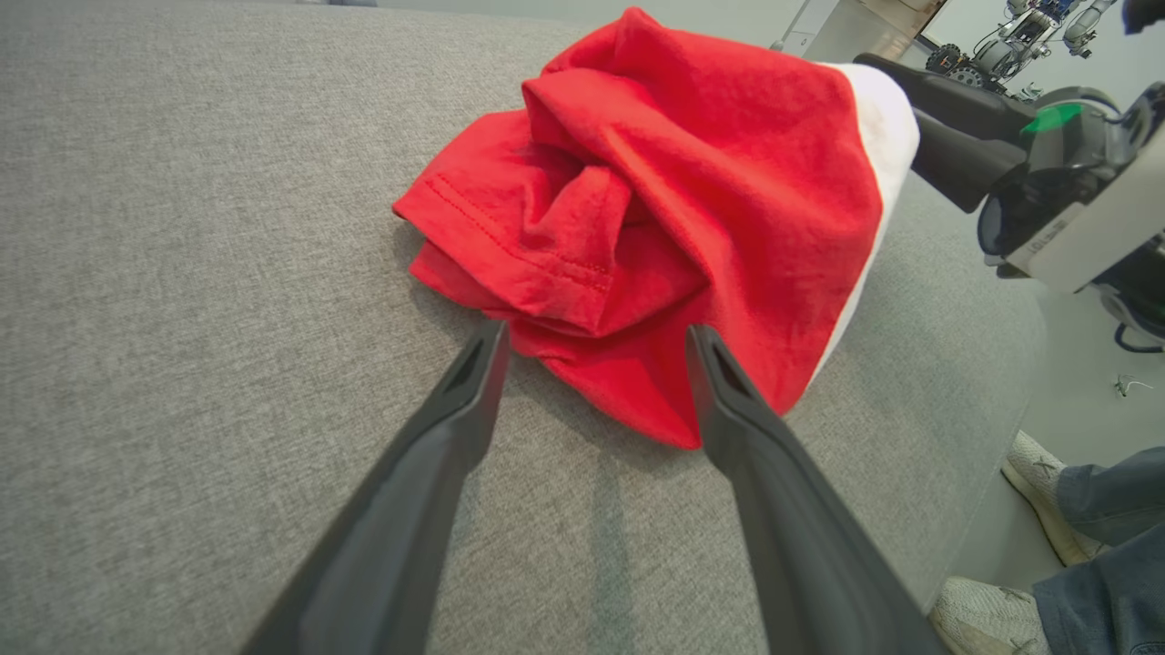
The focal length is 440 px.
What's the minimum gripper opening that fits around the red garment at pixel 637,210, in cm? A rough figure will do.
It measures about 12 centimeters.
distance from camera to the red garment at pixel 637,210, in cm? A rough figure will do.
Somewhere near 13 centimeters.
